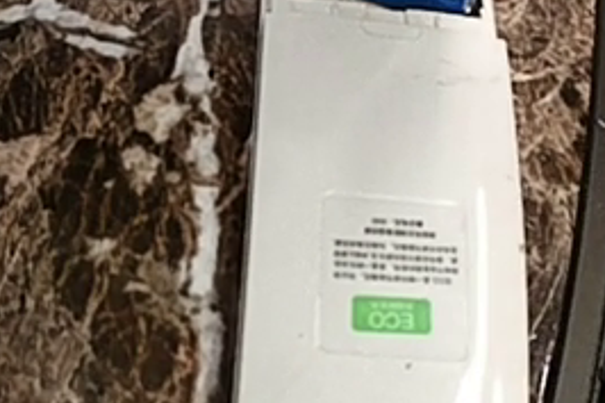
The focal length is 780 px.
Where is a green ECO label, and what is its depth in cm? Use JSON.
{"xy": [376, 315], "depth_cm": 13.8}
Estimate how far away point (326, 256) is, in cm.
14.2
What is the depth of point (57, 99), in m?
0.174
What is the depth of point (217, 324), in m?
0.156
